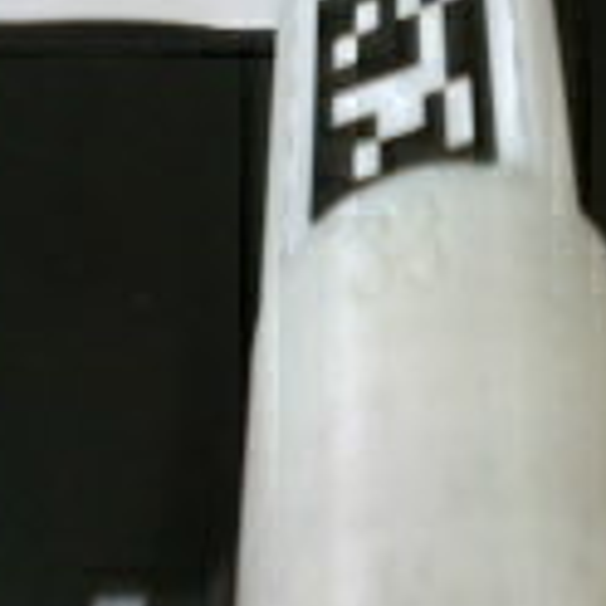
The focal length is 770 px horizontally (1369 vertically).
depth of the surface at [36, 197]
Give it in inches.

5.1

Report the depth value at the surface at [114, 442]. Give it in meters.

0.113

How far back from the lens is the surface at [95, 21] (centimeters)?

13.9

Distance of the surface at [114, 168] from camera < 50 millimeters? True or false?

false

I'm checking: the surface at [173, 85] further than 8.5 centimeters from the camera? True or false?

true

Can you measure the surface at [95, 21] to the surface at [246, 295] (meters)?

0.043

